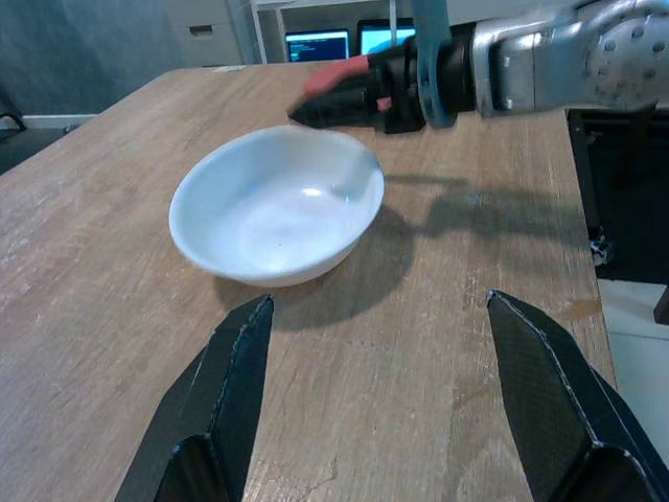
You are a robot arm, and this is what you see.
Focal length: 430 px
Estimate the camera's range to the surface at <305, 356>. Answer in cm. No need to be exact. 27 cm
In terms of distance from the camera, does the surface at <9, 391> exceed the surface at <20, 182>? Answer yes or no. no
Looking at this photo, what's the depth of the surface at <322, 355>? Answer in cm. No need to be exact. 26 cm
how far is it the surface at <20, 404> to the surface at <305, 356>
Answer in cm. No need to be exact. 18 cm
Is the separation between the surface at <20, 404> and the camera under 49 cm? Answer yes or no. yes
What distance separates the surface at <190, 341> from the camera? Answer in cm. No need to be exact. 29 cm
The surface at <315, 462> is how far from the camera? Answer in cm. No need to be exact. 22 cm
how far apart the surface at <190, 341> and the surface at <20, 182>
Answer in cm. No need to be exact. 38 cm
